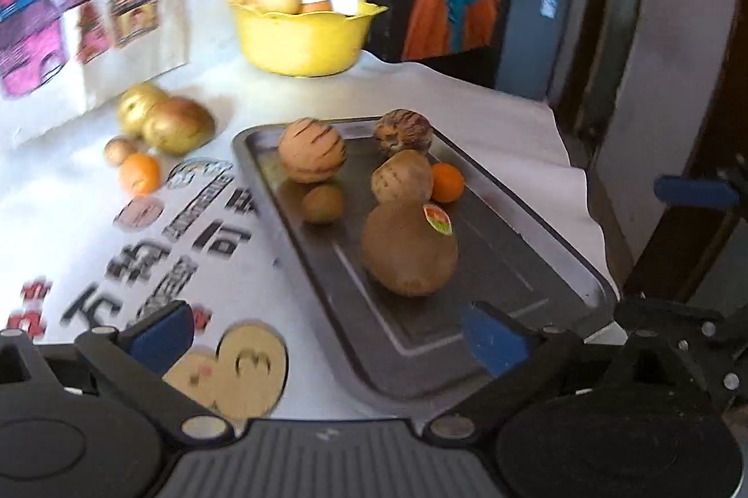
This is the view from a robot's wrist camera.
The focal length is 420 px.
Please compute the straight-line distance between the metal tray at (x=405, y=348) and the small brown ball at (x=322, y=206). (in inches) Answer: Roughly 4.5 inches.
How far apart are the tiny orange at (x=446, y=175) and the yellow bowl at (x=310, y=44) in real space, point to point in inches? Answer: Roughly 10.6 inches.
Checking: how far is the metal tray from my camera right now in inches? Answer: Roughly 8.5 inches.
